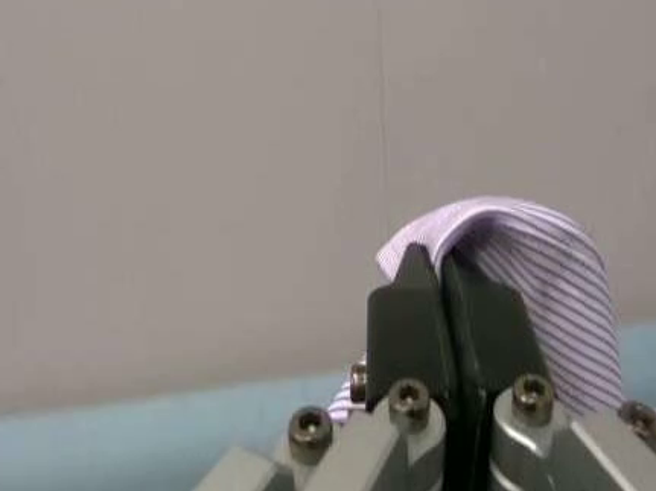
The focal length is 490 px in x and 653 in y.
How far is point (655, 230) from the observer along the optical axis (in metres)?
0.695

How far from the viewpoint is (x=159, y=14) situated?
62.6cm

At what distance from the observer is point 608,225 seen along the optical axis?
68.3cm

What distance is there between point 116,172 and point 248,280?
0.199m

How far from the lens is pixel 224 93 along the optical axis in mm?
656

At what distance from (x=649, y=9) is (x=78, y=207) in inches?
30.44

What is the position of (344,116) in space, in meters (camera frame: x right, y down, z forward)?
(0.024, -0.128, 0.667)

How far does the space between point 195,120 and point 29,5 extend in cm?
20.6

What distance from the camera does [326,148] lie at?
67.7 cm

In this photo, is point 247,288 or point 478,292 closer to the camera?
point 478,292

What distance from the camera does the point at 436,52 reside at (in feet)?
2.085

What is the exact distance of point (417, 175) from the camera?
2.233 feet

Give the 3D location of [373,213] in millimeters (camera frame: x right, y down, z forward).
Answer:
(65, -33, 690)

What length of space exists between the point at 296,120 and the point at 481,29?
0.842 feet

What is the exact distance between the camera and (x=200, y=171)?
2.242ft

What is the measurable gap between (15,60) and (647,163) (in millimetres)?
844

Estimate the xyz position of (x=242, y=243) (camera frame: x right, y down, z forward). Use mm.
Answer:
(-116, -1, 705)

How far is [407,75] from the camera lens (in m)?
0.646

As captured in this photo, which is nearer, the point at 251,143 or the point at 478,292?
the point at 478,292

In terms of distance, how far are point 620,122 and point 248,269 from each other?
543 mm
